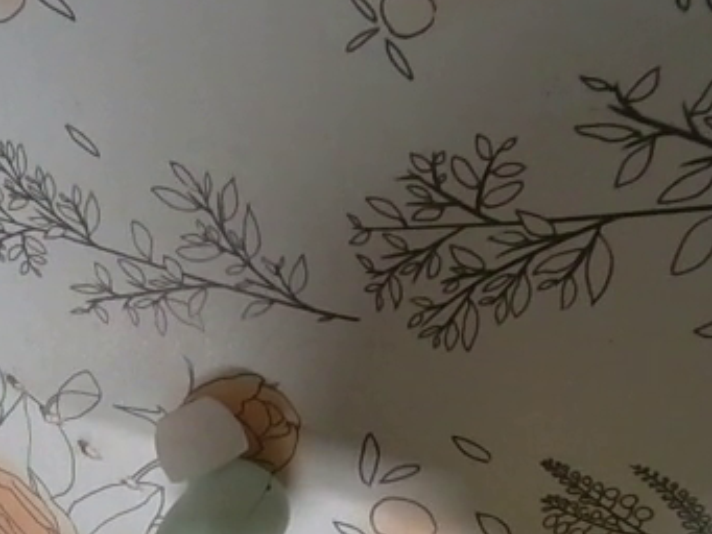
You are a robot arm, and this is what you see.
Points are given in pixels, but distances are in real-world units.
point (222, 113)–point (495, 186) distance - 0.033 m.
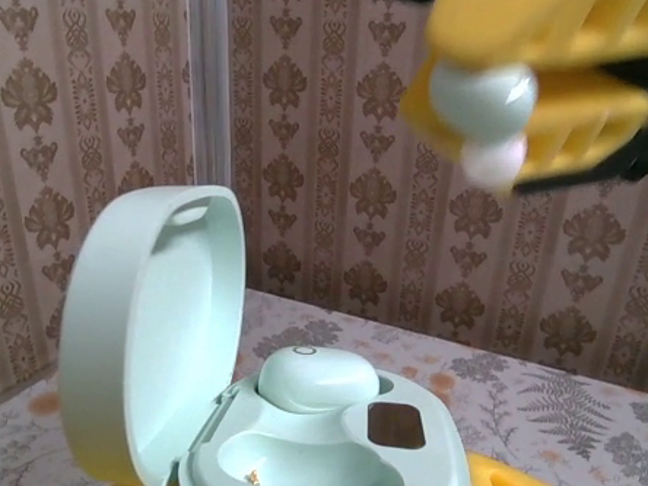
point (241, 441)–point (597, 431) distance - 0.606 m.
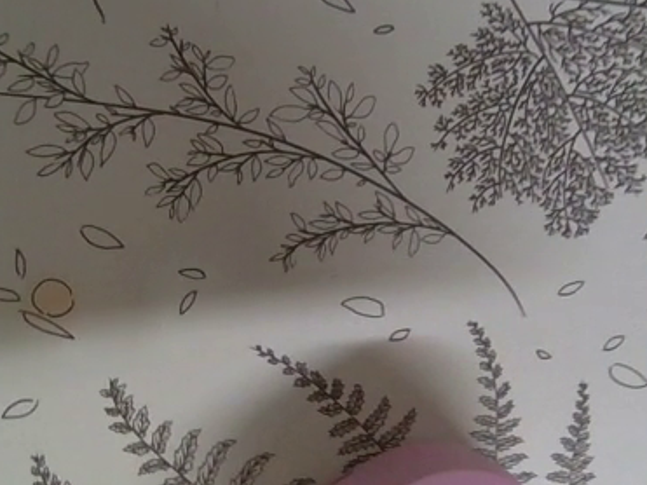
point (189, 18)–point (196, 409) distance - 0.074 m.
